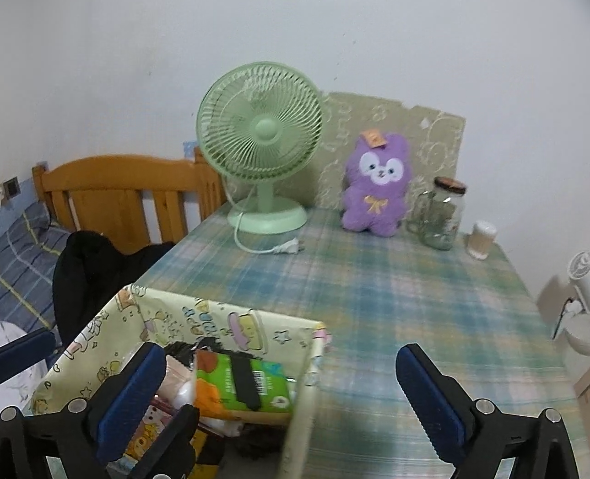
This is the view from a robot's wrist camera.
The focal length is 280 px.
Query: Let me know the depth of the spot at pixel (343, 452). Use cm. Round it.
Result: 20 centimeters
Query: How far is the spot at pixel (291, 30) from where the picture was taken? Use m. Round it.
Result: 0.51 meters
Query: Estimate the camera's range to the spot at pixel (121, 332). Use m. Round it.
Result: 0.21 meters
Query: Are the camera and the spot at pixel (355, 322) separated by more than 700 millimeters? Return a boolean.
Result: false
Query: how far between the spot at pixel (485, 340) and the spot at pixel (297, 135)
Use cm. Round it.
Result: 43 centimeters
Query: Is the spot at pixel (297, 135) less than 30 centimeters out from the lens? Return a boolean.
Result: false
